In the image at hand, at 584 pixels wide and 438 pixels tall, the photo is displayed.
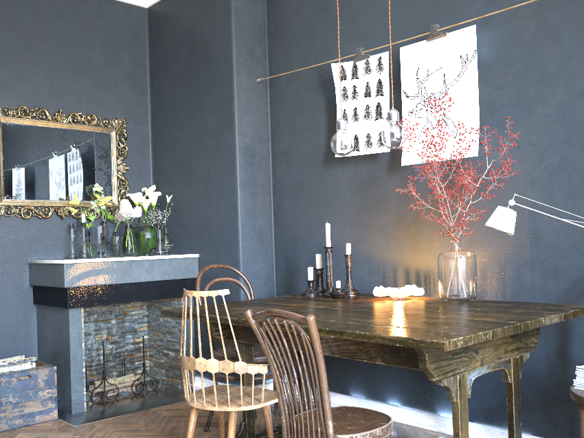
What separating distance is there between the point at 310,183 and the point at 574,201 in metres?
1.68

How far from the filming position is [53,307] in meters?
3.95

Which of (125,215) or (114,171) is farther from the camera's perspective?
(114,171)

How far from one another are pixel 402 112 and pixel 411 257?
0.80m

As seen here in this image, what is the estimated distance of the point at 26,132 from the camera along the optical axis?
4.18 meters

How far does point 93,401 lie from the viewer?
4.00 meters

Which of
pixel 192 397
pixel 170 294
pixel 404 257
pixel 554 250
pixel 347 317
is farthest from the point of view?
pixel 170 294

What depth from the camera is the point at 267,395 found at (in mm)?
2598

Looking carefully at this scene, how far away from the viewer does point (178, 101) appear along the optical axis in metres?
4.58

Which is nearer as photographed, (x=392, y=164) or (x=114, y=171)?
(x=392, y=164)

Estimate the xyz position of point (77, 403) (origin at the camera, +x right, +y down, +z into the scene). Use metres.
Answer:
(-1.34, 1.16, 3.78)

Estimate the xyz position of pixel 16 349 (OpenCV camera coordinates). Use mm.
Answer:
(-1862, 881, 4079)

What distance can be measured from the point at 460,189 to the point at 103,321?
277cm

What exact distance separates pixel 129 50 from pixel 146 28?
26 cm

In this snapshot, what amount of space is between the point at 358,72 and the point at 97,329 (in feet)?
8.57

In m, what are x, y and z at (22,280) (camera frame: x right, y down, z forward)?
(-1.84, 0.42, 4.13)

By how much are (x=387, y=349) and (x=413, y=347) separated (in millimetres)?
398

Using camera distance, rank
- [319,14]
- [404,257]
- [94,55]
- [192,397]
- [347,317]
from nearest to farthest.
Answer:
[347,317] < [192,397] < [404,257] < [319,14] < [94,55]

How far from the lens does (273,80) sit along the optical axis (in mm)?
4243

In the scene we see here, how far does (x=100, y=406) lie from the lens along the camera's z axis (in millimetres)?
3934

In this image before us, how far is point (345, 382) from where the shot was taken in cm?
374

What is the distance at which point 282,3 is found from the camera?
4179 millimetres

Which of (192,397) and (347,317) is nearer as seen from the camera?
(347,317)
